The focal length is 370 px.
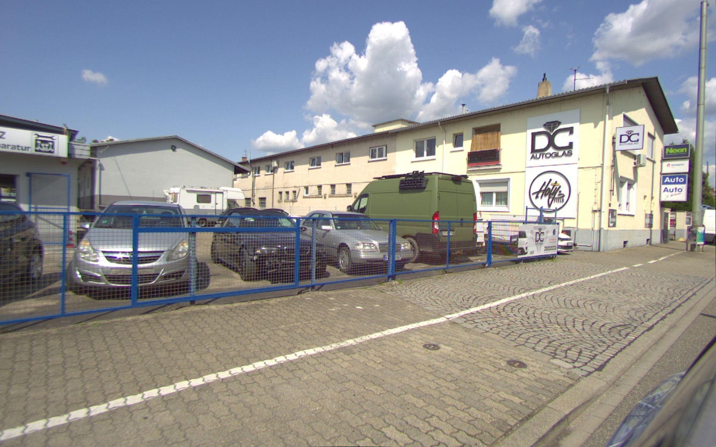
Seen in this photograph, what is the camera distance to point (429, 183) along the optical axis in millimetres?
10346

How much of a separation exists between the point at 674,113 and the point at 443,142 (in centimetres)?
1363

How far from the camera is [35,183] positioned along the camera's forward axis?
11067 mm

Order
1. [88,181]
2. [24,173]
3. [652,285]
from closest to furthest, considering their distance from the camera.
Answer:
[652,285] < [24,173] < [88,181]

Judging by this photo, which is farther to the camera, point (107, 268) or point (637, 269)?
point (637, 269)

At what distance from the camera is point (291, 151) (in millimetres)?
36334

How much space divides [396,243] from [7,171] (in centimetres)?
1142

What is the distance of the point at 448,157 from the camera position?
2326cm

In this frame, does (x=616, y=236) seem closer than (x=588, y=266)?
No

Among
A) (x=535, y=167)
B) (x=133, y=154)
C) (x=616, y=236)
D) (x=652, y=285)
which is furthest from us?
(x=133, y=154)

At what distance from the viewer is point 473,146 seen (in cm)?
2171

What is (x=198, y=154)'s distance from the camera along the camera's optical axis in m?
32.8

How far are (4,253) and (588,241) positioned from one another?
19.8 m

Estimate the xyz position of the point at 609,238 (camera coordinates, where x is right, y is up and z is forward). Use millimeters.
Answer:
(11509, -830, 16649)

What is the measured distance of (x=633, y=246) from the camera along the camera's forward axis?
1895cm

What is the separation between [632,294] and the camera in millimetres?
7253

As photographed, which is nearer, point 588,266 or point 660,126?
point 588,266

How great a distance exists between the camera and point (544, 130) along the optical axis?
739 inches

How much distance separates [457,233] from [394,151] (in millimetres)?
16989

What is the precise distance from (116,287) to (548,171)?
1905cm

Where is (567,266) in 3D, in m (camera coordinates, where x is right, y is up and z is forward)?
(6.39, -1.35, 11.07)

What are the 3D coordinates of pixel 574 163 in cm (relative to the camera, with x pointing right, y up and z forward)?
(1063, 257, 1776)

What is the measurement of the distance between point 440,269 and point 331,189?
24.0 metres
